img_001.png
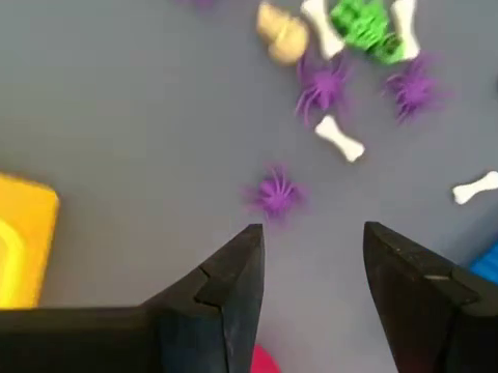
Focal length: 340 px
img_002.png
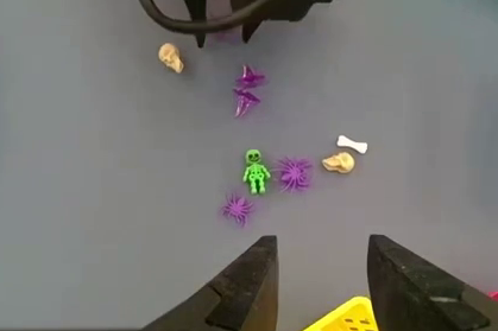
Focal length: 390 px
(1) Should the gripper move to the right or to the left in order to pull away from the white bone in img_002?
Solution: Left
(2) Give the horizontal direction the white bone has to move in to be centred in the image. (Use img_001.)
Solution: Left
